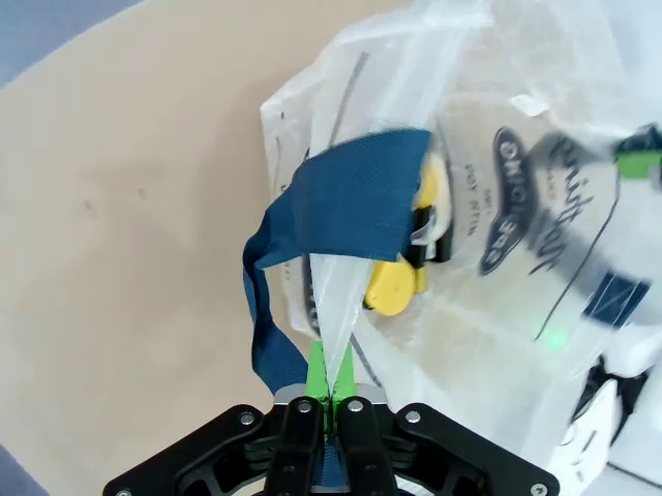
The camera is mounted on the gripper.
Query: Find the depth of the point at (x=174, y=167).
Result: 34.0 cm
Query: How far is the point at (x=131, y=148) from where the picture was taken?
Result: 32.3 cm
Query: Pick the farther one: the point at (x=320, y=222) or the point at (x=94, y=376).
Result: the point at (x=94, y=376)
Query: From where this photo was taken, how far away is the point at (x=222, y=275)?
Result: 37.5 cm
Query: How far back from the lens is the point at (x=179, y=419)?
Result: 38.9 cm
Query: Looking at this photo, what's the depth of the point at (x=206, y=162)?
Result: 34.8 cm
